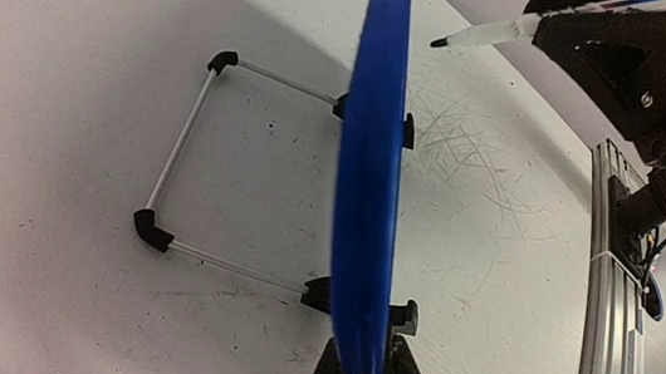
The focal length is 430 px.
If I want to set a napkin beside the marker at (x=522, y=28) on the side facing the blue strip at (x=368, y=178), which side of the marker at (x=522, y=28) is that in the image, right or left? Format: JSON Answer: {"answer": "left"}
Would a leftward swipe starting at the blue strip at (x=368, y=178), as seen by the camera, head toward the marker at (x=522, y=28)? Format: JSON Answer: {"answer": "no"}
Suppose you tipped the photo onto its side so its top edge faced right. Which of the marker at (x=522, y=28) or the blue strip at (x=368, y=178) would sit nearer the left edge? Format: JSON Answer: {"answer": "the blue strip"}
